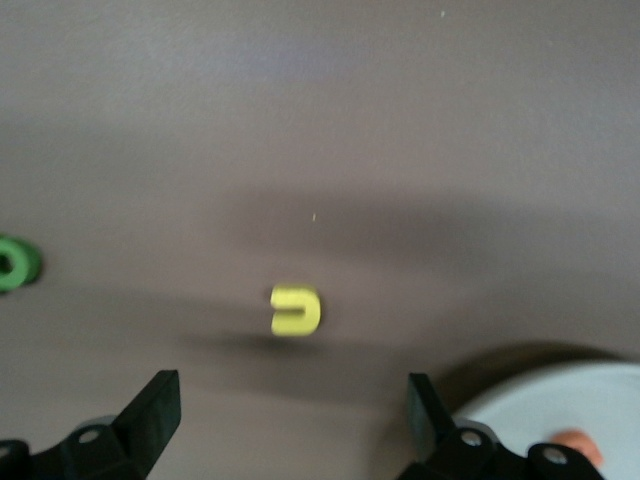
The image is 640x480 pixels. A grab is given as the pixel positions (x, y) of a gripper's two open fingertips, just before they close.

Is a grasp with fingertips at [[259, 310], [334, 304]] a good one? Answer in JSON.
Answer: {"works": true}

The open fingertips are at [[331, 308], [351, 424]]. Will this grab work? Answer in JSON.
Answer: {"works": false, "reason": "slips"}

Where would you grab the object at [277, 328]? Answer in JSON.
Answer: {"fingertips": [[252, 308], [341, 305]]}

